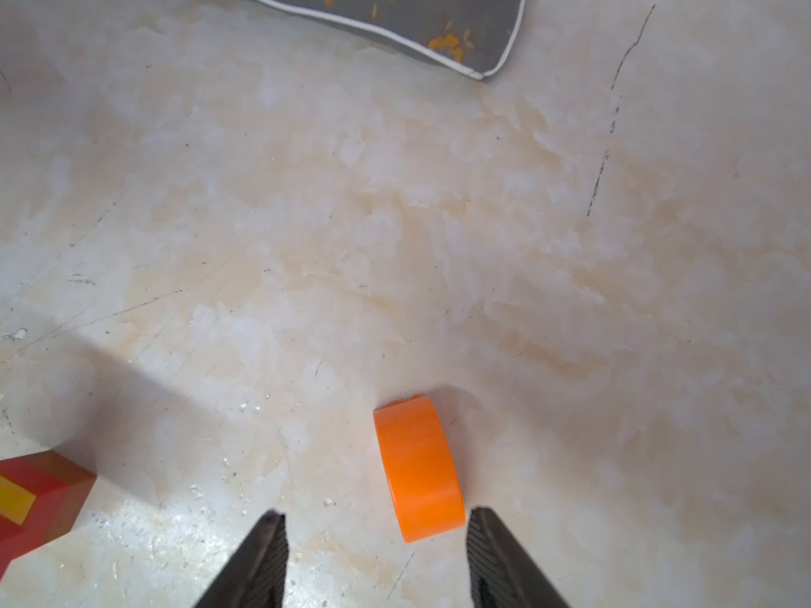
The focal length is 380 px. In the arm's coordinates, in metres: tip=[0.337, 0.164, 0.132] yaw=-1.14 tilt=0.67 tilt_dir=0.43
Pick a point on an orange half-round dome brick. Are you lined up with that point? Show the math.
Orange half-round dome brick: at (420, 468)
Spot straight below the gripper: (373, 469)
Gap right in the picture ≈ 0.022 m
Gap up in the picture ≈ 0.005 m
Picture right, in the arm's axes = (cos(yaw), sin(yaw)) = (cos(-1.14), sin(-1.14)) = (0.418, -0.909)
Picture up, in the arm's axes = (-sin(yaw), cos(yaw)) = (0.909, 0.418)
Move = gap right × picture right + gap up × picture up = 0.022 × (0.418, -0.909) + 0.005 × (0.909, 0.418) = (0.014, -0.018) m
Goal = tip + move = (0.337, 0.164) + (0.014, -0.018) = (0.351, 0.146) m
Distance to move = √(0.014² + (-0.018)²) = 0.023 m
Lined up (within 0.02 m)? 0.023 ≥ 0.02, so no
